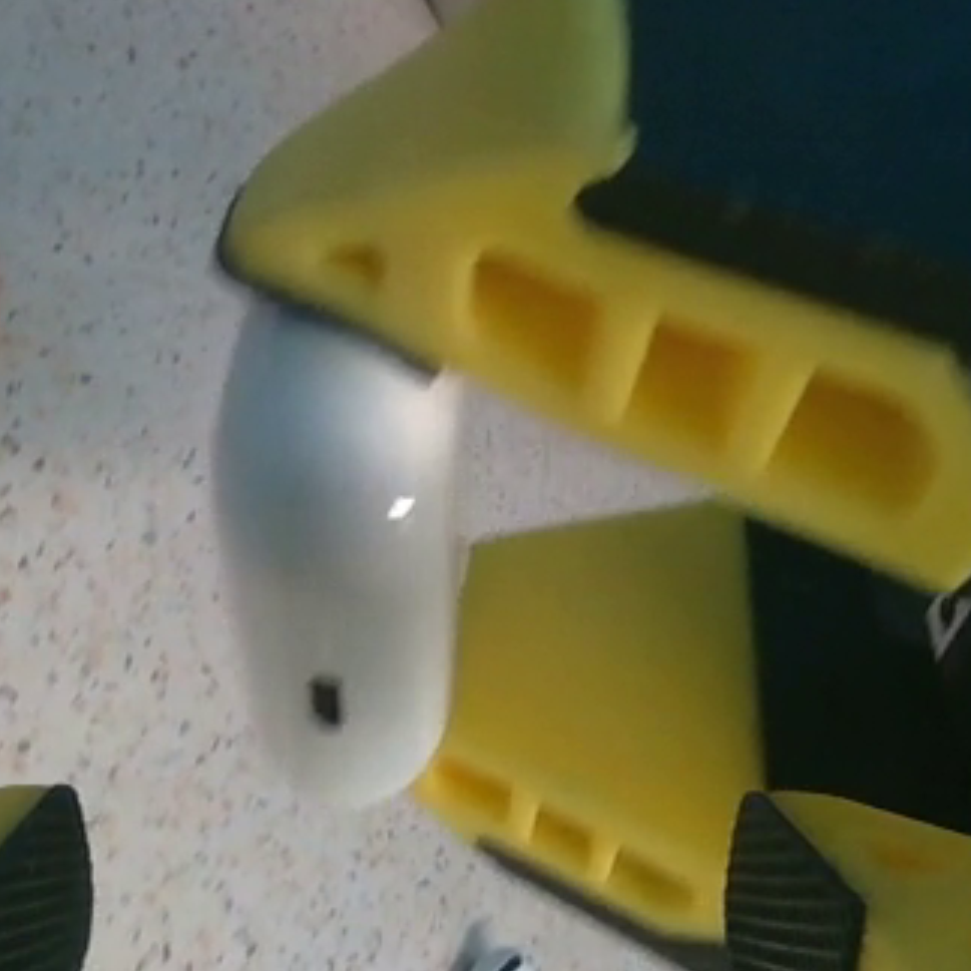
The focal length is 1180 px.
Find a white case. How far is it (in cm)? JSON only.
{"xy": [332, 575], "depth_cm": 9.5}
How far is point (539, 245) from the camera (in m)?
0.081
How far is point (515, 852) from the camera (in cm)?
14.2
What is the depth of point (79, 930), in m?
0.095
